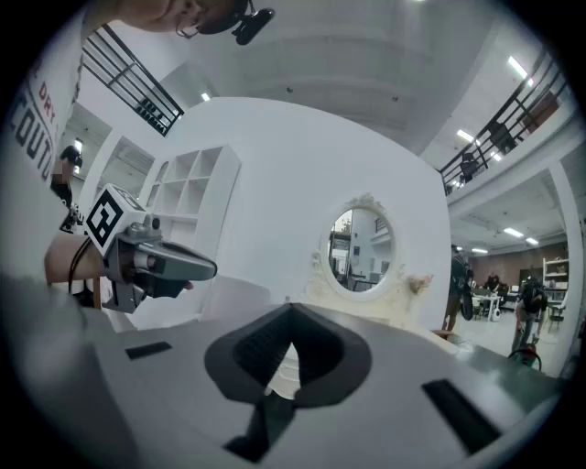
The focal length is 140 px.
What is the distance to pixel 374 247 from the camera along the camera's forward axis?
876 millimetres

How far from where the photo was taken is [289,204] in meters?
1.011

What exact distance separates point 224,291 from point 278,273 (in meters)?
0.426

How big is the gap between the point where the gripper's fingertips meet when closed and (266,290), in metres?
0.869

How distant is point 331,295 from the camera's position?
81.1 cm

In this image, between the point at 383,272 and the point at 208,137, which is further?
the point at 208,137

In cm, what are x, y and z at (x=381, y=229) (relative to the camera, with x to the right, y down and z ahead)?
(61.7, -3.7, 88.9)

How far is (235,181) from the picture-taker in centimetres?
113.7

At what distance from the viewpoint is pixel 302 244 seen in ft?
3.091

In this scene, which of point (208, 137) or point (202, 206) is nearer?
point (202, 206)

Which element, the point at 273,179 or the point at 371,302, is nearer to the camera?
the point at 371,302

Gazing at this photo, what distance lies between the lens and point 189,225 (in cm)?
106.5

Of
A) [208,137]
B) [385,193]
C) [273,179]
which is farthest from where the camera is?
[208,137]

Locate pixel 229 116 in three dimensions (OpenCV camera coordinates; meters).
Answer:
(-0.852, -1.537, 1.373)

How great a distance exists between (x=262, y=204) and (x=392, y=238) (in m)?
0.984

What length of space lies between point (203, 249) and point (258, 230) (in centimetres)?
42.7

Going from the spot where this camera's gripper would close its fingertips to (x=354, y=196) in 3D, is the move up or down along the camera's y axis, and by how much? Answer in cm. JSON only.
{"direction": "up", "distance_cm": 31.9}

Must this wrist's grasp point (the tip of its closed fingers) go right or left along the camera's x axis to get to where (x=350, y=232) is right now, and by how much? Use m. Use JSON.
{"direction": "right", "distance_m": 0.390}

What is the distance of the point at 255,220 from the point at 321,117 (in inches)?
49.08

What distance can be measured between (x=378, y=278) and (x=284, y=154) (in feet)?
4.056

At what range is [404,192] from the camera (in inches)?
34.64

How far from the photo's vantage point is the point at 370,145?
39.86 inches

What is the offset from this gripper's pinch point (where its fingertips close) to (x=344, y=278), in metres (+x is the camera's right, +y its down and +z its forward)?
(0.335, 0.238, 0.748)

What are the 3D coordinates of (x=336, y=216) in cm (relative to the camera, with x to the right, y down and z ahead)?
(27.7, -12.0, 89.0)

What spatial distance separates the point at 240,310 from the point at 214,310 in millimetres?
206

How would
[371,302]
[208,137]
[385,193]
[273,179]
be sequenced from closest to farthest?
[371,302], [385,193], [273,179], [208,137]

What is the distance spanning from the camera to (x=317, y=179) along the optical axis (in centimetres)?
101.3
